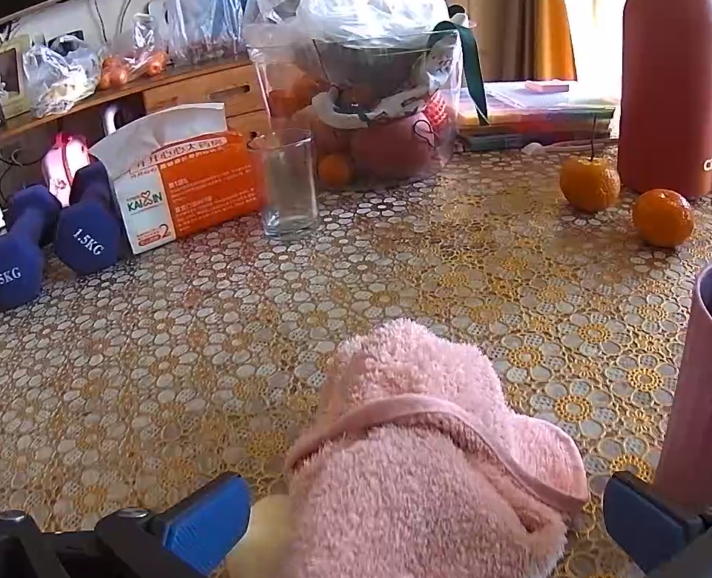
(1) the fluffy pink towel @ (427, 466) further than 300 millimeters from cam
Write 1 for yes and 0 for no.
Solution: 0
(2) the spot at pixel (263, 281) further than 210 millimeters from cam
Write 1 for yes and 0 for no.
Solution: 1
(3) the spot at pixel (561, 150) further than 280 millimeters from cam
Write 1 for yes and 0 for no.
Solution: 1
